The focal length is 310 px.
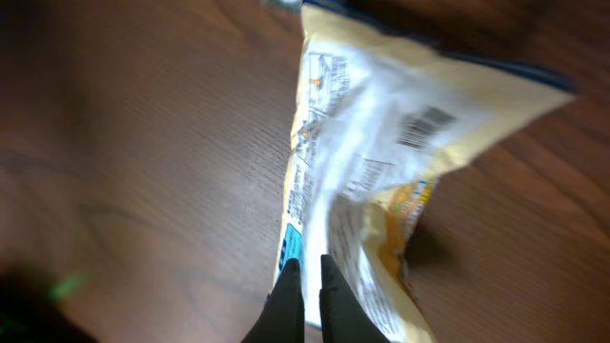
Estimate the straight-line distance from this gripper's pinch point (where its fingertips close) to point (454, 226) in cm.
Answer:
16.1

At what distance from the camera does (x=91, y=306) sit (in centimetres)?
33.4

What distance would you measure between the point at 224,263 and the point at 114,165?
0.132m

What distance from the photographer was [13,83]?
28.0 cm

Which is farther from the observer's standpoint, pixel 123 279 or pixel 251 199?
pixel 123 279

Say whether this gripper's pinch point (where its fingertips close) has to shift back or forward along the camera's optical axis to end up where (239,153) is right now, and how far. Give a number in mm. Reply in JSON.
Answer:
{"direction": "forward", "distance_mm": 147}

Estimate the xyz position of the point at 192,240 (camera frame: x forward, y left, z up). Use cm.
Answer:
(27.6, 9.9, -6.3)

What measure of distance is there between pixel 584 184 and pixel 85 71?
37.4 centimetres

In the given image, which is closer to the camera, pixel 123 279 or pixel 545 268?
pixel 545 268

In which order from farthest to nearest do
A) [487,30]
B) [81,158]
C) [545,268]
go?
[81,158] > [545,268] > [487,30]

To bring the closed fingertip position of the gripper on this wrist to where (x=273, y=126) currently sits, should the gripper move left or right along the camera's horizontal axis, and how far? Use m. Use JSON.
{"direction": "left", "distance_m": 0.021}

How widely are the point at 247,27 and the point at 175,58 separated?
0.063 m

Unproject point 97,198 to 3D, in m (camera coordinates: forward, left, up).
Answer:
(0.291, 0.194, -0.027)

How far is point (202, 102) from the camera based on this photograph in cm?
23.8

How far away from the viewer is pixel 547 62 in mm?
177

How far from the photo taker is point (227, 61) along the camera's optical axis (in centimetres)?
22.4

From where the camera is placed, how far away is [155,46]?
0.235 m

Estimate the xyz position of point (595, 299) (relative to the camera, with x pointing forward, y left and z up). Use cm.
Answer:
(20.6, -19.6, -8.7)

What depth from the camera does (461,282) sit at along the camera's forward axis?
0.738ft

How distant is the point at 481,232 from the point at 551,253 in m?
0.045

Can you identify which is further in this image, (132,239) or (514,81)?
(132,239)

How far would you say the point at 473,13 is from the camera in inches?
7.06

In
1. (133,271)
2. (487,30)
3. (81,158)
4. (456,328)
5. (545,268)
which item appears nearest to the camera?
(487,30)

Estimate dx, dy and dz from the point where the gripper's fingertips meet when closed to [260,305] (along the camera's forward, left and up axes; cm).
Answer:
(18.1, 3.7, -8.6)

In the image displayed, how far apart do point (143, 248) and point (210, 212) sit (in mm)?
87

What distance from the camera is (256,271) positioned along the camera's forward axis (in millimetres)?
267

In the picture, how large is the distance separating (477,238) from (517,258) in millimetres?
29
